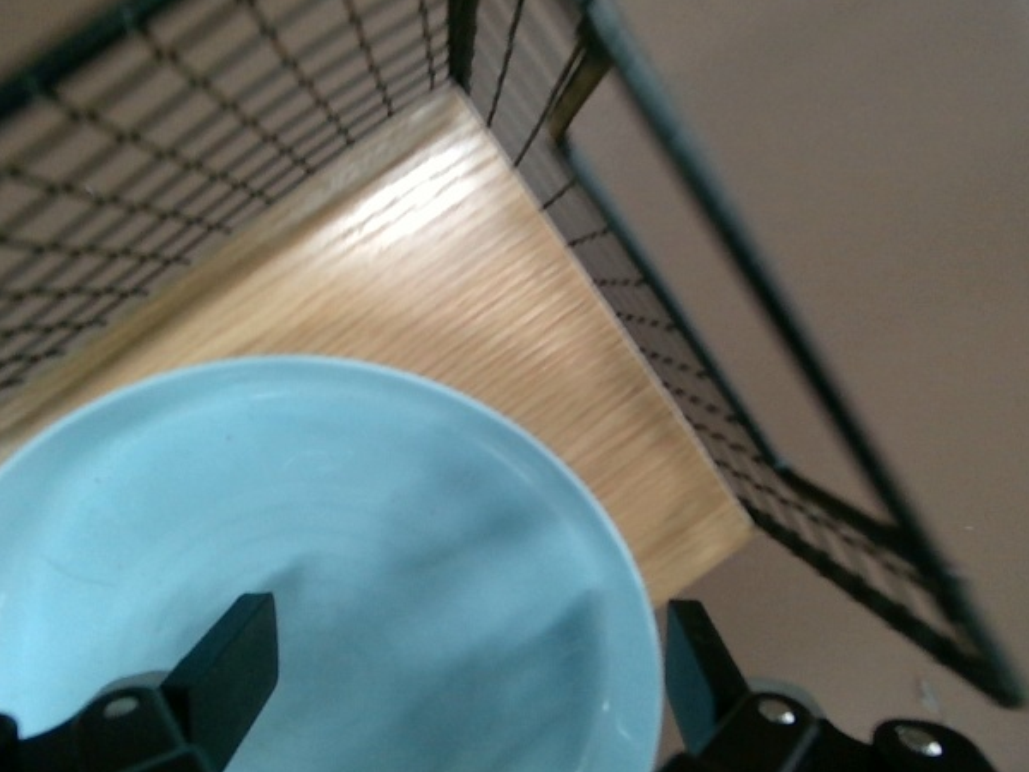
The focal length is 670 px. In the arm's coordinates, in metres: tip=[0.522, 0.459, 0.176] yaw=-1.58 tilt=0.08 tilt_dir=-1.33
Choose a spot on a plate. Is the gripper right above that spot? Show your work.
Plate: at (467, 630)
Spot straight below the gripper: (477, 600)
Gap right in the image ≈ -0.003 m
Gap up in the image ≈ -0.009 m
Image right, in the arm's axes = (cos(yaw), sin(yaw)) = (cos(-1.58), sin(-1.58)) = (-0.009, -1.000)
Image up, in the arm's axes = (-sin(yaw), cos(yaw)) = (1.000, -0.009)
Move = gap right × image right + gap up × image up = -0.003 × (-0.009, -1.000) + (-0.009) × (1.000, -0.009) = (-0.009, 0.003) m
Goal = tip + move = (0.522, 0.459) + (-0.009, 0.003) = (0.513, 0.462) m
Distance to move = √((-0.009)² + 0.003²) = 0.009 m
Lined up (within 0.02 m)? 0.009 < 0.02, so yes
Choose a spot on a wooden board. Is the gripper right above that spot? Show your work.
Wooden board: at (412, 258)
Spot straight below the gripper: (477, 600)
Gap right in the image ≈ -0.015 m
Gap up in the image ≈ 0.088 m
Image right, in the arm's axes = (cos(yaw), sin(yaw)) = (cos(-1.58), sin(-1.58)) = (-0.009, -1.000)
Image up, in the arm's axes = (-sin(yaw), cos(yaw)) = (1.000, -0.009)
Move = gap right × image right + gap up × image up = -0.015 × (-0.009, -1.000) + 0.088 × (1.000, -0.009) = (0.088, 0.014) m
Goal = tip + move = (0.522, 0.459) + (0.088, 0.014) = (0.610, 0.473) m
Distance to move = √(0.088² + 0.014²) = 0.089 m
Lined up (within 0.02 m)? 0.089 ≥ 0.02, so no
